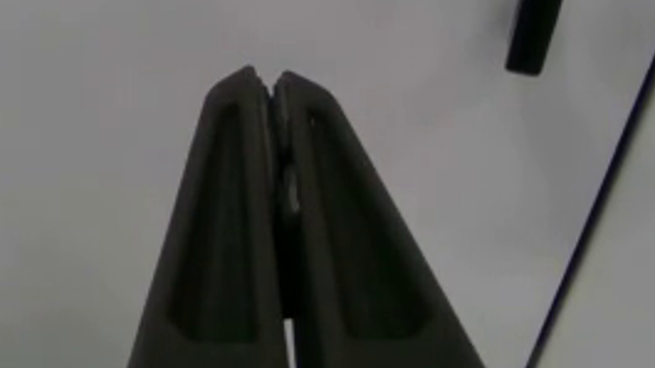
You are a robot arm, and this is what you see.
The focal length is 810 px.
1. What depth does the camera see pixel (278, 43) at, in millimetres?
Estimated at 298 millimetres.
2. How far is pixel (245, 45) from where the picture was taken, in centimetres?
That's 30.3 centimetres.
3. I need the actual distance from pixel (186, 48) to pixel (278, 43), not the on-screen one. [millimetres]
The distance is about 41 millimetres.
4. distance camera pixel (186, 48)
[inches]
Approximately 12.4 inches.
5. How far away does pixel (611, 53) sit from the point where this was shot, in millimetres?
Roughly 260 millimetres from the viewpoint.
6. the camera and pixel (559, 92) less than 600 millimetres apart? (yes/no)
yes
